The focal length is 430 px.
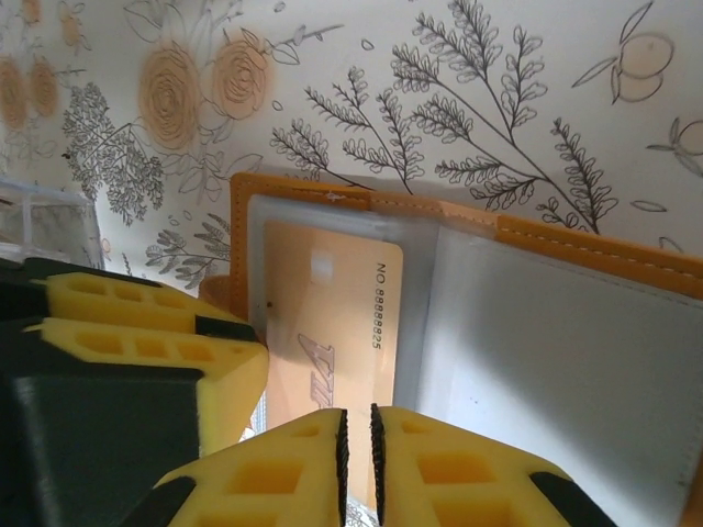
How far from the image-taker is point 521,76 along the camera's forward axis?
10.3cm

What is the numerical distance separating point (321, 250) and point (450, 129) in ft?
0.163

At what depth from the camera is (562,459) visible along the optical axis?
103 millimetres

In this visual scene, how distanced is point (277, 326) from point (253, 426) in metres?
0.050

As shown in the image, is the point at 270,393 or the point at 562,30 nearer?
the point at 562,30

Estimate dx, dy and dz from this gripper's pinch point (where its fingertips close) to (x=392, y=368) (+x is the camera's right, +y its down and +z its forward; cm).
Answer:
(0.9, -0.6, 2.6)

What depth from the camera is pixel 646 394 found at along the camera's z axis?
0.299ft

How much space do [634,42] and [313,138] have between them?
0.088m

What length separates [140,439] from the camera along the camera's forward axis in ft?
0.315

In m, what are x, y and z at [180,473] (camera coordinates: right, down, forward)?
(-0.027, 0.033, 0.066)

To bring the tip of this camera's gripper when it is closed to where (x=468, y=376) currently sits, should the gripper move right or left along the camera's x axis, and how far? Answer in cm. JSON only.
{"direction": "right", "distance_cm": 3.0}

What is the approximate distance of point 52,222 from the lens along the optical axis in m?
0.243

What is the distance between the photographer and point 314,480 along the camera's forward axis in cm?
6.3

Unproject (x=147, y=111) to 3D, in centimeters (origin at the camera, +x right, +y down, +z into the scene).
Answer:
(-8.8, -6.5, 18.1)

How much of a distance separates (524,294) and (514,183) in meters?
0.028

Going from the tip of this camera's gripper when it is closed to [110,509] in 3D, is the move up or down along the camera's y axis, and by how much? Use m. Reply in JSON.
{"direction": "down", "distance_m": 0.021}

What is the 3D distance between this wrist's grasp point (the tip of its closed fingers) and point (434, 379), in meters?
0.036

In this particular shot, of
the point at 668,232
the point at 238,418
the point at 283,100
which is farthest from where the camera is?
the point at 283,100

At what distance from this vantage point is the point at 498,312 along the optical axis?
10.8 centimetres

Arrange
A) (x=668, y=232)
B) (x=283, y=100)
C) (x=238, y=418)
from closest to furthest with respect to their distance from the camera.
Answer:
1. (x=668, y=232)
2. (x=238, y=418)
3. (x=283, y=100)

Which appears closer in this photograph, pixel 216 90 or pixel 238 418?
pixel 238 418

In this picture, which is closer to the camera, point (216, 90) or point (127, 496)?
point (127, 496)

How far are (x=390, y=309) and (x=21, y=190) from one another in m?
0.189

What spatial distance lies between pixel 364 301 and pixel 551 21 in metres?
0.082

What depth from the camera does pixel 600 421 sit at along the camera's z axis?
3.83 inches

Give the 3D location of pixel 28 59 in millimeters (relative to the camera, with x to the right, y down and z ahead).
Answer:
(-175, -109, 227)

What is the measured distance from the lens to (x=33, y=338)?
9.1 centimetres
